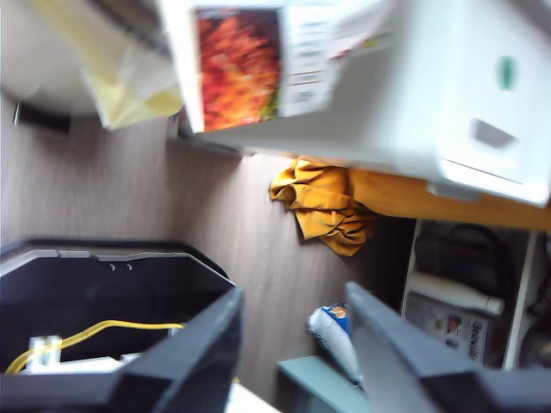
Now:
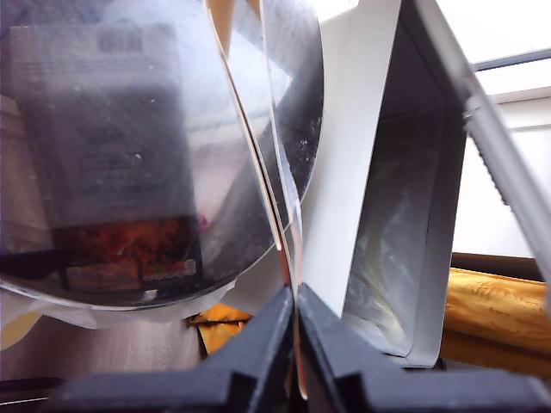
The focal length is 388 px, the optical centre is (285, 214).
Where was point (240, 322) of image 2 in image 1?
[333, 211]
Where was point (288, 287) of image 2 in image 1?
on the gripper
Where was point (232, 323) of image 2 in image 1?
[326, 212]
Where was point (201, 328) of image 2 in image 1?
[298, 214]
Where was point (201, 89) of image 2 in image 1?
out of view
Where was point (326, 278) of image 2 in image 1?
[423, 93]
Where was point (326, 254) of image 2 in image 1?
[424, 69]
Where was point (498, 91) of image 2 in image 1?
out of view
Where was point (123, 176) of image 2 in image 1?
out of view
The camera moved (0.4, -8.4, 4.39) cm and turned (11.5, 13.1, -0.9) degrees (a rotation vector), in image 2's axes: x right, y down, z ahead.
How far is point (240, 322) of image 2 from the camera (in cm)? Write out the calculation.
Same point in image 1: (333, 211)
Lens distortion: small
With the camera's turn undone = (333, 211) rotated by (-11.5, -13.1, 0.9) degrees = (243, 290)
Parallax in y = 290 - 322 = -32 px
Pixels from centre = 290 - 214 = 76 px
Depth = (focal length · move down - pixels from centre · move ahead) / parallax = (388 · (-8.4) - 76 · 4.39) / (-32) = (-3259.2 - 333.64) / (-32) = -3592.84 / (-32) = 112.3 cm
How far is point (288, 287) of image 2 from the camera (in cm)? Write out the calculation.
Same point in image 1: it moves with the camera, so can't triangulate
Estimated depth ≈ 12.5 cm
